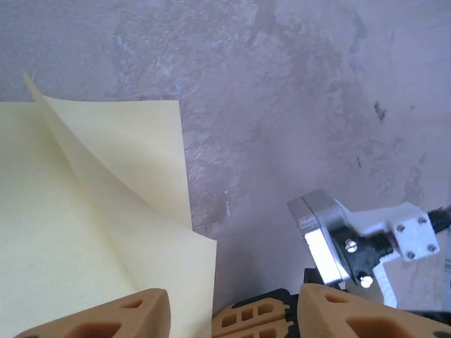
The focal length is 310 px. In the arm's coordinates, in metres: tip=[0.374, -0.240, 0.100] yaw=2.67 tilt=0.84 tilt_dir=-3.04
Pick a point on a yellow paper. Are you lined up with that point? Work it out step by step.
Yellow paper: at (123, 150)
Spot straight below the gripper: (119, 249)
Error right in the picture: about 0.002 m
Error up in the picture: about 0.049 m
Picture right, in the arm's axes = (cos(yaw), sin(yaw)) = (cos(2.67), sin(2.67)) = (-0.891, 0.454)
Picture up, in the arm's axes = (-sin(yaw), cos(yaw)) = (-0.454, -0.891)
Move = error right * picture right + error up * picture up = 0.002 * (-0.891, 0.454) + 0.049 * (-0.454, -0.891) = (-0.024, -0.043) m
Goal = tip + move = (0.374, -0.240) + (-0.024, -0.043) = (0.350, -0.283) m
Distance to move = sqrt((-0.024)^2 + (-0.043)^2) = 0.049 m
Lined up (within 0.02 m)? 0.049 >= 0.02, so no
